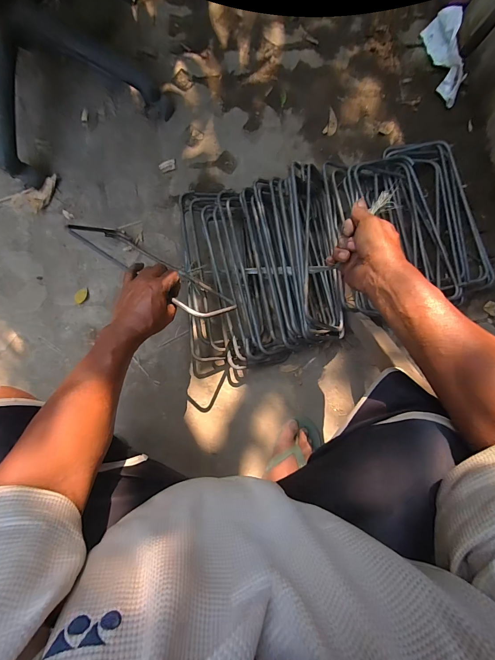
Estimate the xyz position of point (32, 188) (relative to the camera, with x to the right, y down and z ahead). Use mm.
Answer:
(-490, -321, 688)

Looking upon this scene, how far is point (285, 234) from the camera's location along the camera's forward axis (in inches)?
24.27

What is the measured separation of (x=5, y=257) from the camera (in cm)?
67.9

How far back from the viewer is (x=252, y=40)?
74.8 centimetres

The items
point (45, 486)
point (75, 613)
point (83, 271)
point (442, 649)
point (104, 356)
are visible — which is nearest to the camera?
point (442, 649)

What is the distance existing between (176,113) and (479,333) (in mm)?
780

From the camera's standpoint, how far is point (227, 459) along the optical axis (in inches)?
26.44

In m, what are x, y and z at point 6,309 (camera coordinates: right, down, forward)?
(-0.539, -0.045, 0.673)

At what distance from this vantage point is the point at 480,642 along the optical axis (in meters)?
0.159

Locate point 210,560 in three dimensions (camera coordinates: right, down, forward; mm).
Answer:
(-29, 183, 240)

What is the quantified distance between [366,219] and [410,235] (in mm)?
398

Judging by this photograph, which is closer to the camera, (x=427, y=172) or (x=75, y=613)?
(x=75, y=613)

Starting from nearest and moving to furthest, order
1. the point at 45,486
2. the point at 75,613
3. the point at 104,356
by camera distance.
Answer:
the point at 75,613, the point at 45,486, the point at 104,356

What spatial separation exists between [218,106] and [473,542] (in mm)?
890

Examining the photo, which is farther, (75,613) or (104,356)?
(104,356)

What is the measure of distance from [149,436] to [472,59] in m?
1.147

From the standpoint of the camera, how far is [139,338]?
0.449 metres

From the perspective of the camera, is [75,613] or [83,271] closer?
[75,613]

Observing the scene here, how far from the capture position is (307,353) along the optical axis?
0.713m

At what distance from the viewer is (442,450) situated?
0.328 m

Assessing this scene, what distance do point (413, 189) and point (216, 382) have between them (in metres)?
0.620

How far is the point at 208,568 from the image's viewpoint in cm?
23.1

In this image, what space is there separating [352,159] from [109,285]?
0.657m
